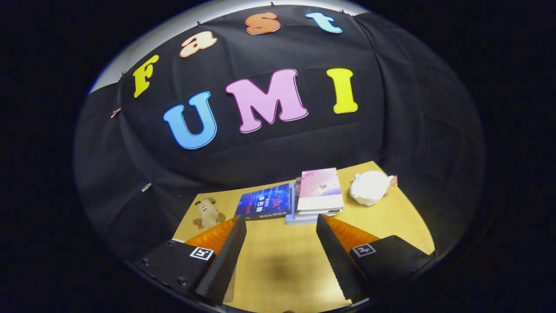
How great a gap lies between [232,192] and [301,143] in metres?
0.52

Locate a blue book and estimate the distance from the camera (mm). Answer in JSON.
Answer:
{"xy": [263, 202], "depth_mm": 587}

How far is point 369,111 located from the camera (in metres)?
0.66

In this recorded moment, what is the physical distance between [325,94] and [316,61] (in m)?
0.22

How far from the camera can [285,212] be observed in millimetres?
507

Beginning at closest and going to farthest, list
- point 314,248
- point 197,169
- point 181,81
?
point 314,248
point 181,81
point 197,169

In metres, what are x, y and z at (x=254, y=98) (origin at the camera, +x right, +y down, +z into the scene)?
(-0.133, -0.354, 0.615)

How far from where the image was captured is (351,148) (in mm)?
769

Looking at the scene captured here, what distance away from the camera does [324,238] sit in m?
0.11

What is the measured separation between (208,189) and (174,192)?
353mm

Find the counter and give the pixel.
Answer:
[282,269]

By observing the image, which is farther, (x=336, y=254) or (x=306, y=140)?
(x=306, y=140)

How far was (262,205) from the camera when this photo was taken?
571 millimetres

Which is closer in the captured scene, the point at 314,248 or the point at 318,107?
the point at 314,248

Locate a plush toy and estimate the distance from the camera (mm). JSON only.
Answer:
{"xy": [208, 213], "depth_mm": 578}

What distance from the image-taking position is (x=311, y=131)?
2.342ft

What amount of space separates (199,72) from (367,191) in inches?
39.43

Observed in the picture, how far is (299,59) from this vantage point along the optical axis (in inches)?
20.50

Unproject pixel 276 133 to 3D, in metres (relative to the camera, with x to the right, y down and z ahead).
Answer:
(-0.030, -0.169, 0.713)

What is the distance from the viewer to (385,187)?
1.372 feet
